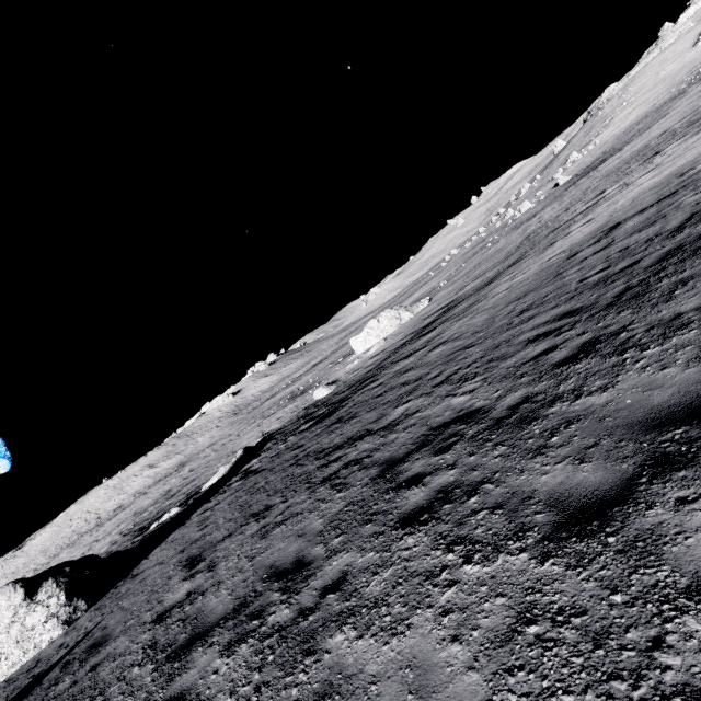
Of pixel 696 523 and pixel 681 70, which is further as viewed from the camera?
pixel 681 70

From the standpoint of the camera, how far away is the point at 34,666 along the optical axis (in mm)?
9031

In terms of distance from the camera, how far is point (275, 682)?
3.57 m

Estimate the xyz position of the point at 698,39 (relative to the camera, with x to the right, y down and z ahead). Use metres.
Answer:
(62.63, -55.92, 63.12)

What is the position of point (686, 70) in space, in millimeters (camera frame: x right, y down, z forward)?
(53667, -44737, 56031)

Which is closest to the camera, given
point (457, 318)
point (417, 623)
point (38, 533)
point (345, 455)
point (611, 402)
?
point (417, 623)

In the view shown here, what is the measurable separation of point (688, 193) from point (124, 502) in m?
73.5

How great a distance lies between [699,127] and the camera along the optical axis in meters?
19.9

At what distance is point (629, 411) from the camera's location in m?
4.16

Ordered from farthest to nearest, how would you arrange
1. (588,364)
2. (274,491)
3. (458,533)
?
(274,491) → (588,364) → (458,533)

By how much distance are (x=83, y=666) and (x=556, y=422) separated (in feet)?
32.5

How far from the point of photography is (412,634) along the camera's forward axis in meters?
3.13

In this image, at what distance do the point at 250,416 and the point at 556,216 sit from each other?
46670 millimetres

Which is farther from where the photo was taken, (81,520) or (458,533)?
(81,520)

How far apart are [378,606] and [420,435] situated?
4.17 m

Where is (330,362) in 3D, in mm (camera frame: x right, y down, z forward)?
(-2914, 1654, 50406)

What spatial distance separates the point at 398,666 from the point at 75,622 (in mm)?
12972

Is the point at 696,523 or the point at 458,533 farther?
the point at 458,533

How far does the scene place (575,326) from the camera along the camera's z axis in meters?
7.68

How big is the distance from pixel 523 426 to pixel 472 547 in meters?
2.32

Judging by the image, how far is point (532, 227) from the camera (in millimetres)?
32000

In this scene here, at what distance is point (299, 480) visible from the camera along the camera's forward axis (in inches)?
389

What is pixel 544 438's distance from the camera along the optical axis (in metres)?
4.68
